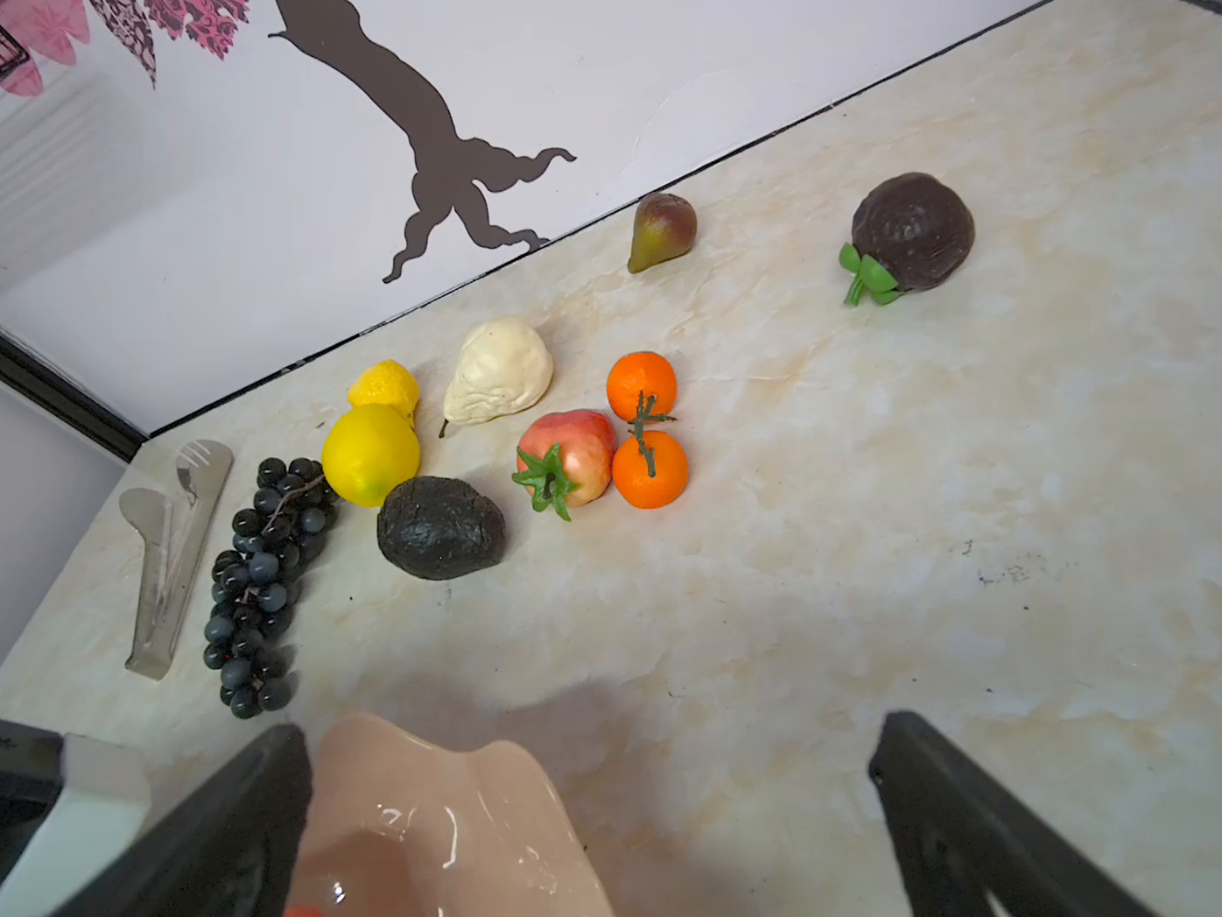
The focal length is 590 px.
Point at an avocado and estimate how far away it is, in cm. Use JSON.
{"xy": [442, 535], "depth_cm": 34.4}
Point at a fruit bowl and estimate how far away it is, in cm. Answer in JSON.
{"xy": [442, 867], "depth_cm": 24.8}
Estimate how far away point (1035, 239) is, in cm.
33.2
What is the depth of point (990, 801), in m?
0.071
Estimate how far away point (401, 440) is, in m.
0.440
